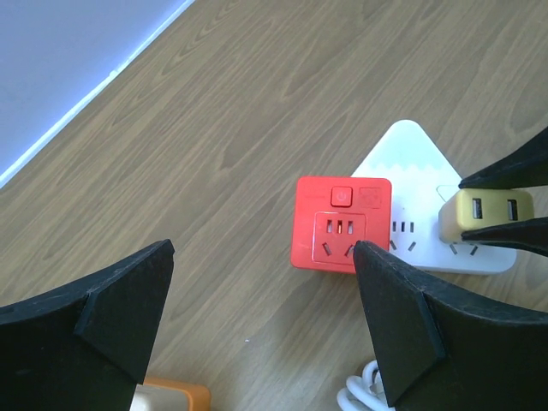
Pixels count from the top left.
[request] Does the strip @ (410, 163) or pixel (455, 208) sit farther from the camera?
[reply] the strip @ (410, 163)
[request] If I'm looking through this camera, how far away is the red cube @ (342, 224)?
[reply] roughly 20.4 centimeters
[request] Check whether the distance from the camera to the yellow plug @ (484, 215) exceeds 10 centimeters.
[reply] yep
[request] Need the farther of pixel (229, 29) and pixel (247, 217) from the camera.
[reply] pixel (229, 29)
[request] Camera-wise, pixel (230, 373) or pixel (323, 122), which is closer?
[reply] pixel (230, 373)
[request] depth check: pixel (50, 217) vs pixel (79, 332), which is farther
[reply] pixel (50, 217)
